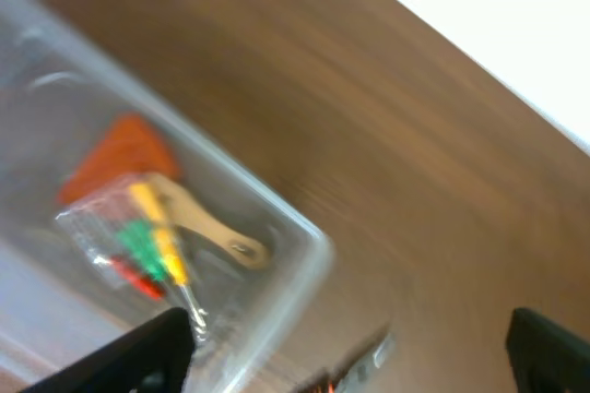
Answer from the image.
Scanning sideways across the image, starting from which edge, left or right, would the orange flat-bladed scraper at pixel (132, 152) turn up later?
right
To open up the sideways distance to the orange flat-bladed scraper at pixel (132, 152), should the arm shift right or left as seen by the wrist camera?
right
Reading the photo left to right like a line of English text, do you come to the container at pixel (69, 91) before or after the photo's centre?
before
